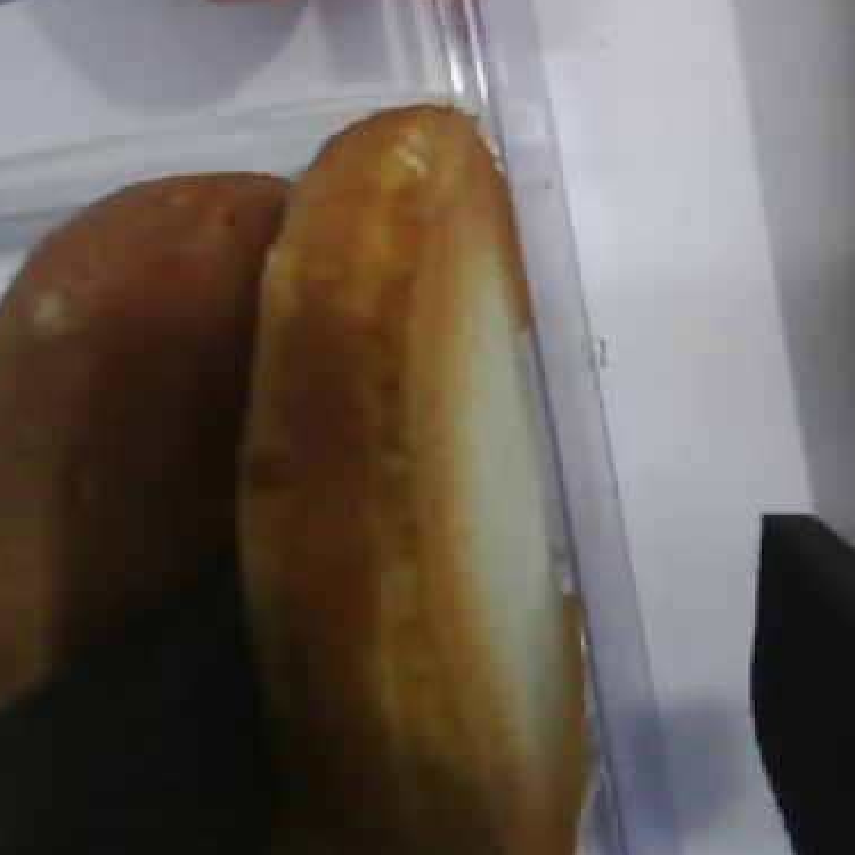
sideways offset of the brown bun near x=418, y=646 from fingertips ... left: 1.1 cm
